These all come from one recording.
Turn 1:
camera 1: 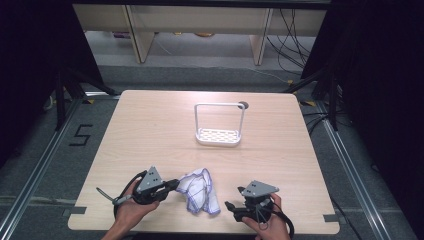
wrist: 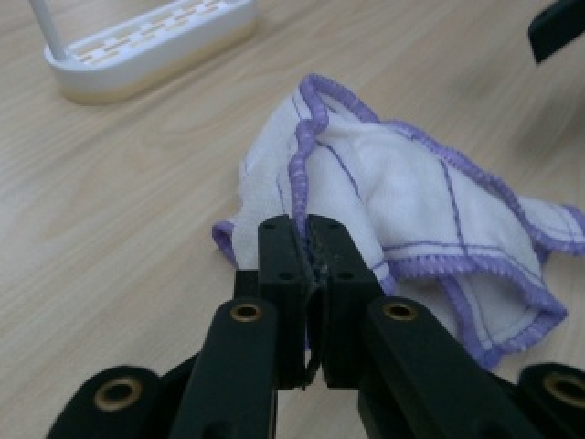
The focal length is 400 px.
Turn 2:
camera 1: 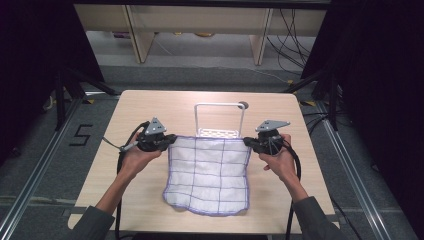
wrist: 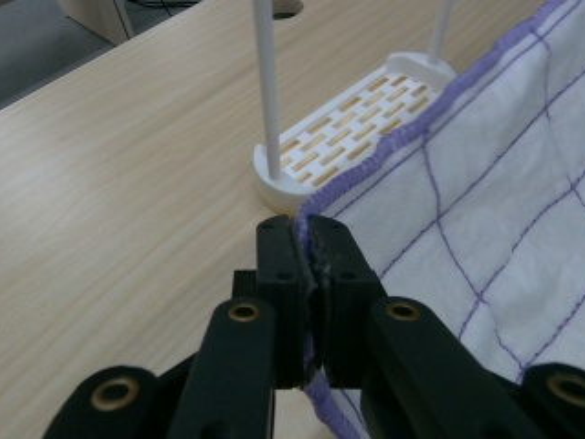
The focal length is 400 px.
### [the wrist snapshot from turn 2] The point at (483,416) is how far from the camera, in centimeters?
5.0

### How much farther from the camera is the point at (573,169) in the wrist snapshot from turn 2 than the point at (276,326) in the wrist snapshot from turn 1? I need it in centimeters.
16.3

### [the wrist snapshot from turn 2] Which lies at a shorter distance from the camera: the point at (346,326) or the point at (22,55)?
point at (346,326)

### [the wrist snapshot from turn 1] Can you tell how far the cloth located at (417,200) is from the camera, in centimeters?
13.7

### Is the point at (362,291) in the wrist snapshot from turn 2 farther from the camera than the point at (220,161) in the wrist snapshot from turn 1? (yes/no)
No.

